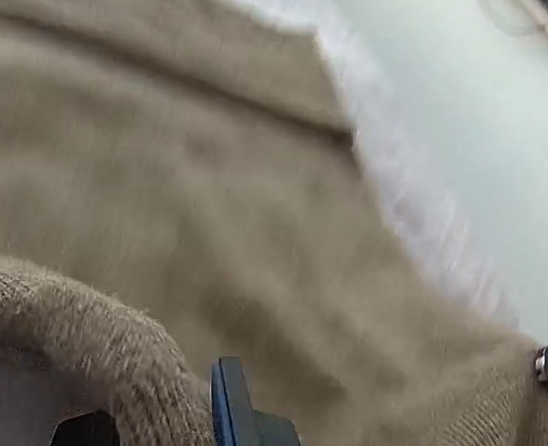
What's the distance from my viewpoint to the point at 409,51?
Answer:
~143.0 centimetres.
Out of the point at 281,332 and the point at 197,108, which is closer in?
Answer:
The point at 281,332.
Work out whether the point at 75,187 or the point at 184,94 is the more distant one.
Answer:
The point at 184,94.
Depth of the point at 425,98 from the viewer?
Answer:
~139.4 centimetres.
